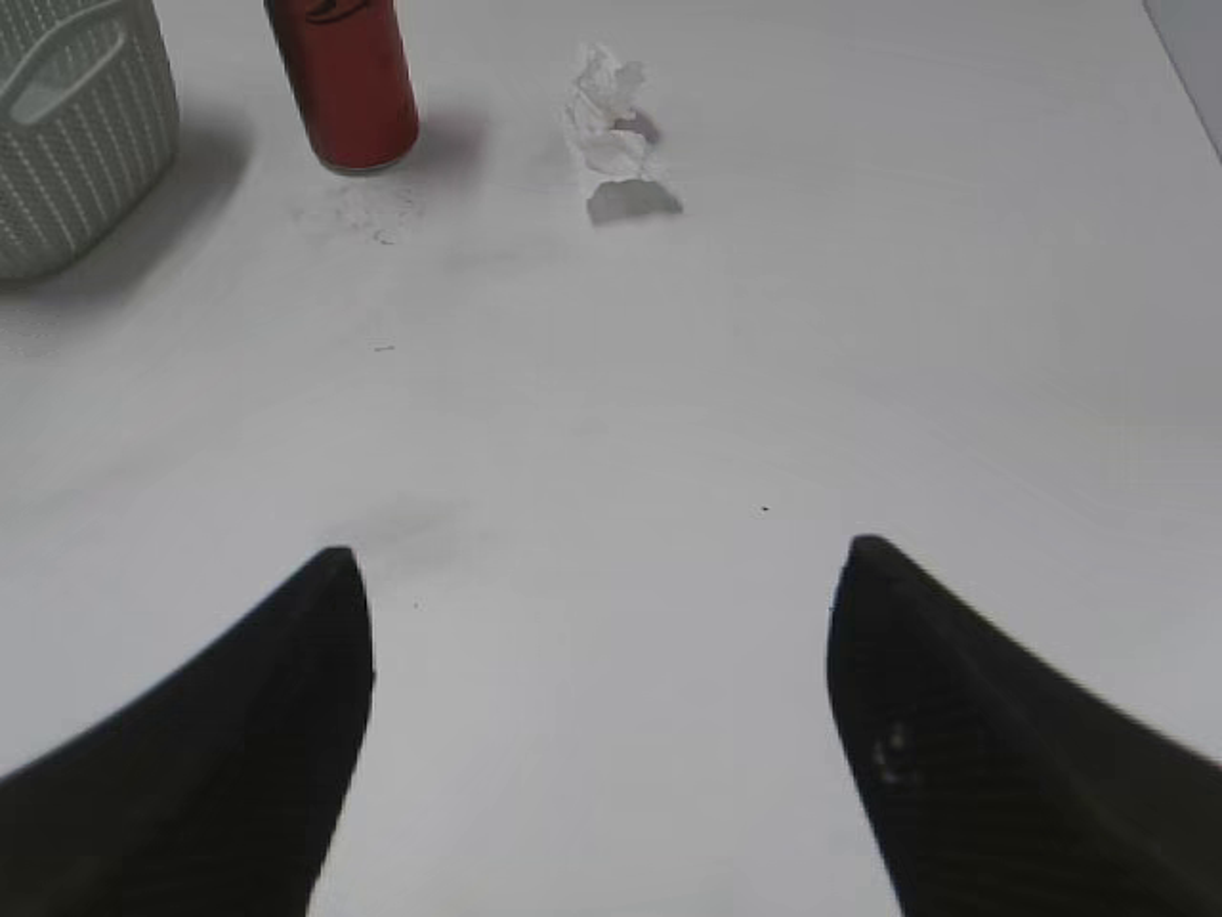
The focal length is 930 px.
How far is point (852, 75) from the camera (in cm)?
46.8
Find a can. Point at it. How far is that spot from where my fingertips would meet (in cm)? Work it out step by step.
Where the fingertips would meet: pixel (606, 620), depth ≈ 12.1 cm
Can: pixel (344, 77), depth ≈ 40.0 cm
Ahead = object depth - fingertip depth = 40.0 - 12.1 = 27.9 cm
Right of the fingertips ≈ -11.4 cm
Down from the fingertips ≈ -17.2 cm
Straight-line distance = √(ahead² + right² + down²) = √(27.9² + (-11.4)² + (-17.2)²) = 34.7 cm
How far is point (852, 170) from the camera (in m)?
0.426
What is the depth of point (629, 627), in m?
0.306
